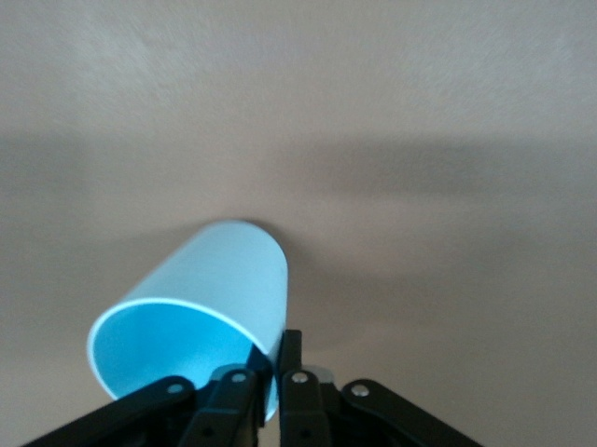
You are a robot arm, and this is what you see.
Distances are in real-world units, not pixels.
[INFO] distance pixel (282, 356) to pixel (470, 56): 6.8 in.
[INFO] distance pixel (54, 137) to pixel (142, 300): 5.0 in.
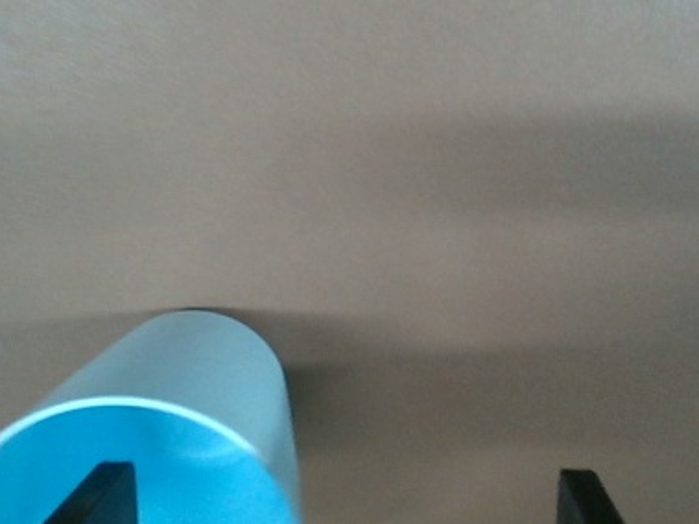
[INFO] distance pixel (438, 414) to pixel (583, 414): 2.0 in.
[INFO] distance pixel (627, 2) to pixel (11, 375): 8.9 in.
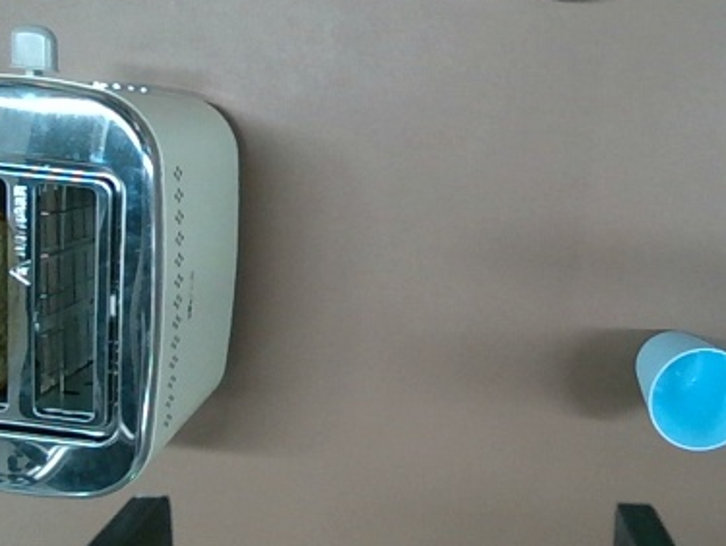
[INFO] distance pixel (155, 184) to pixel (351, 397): 10.8 in.
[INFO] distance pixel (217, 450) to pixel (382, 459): 5.6 in.
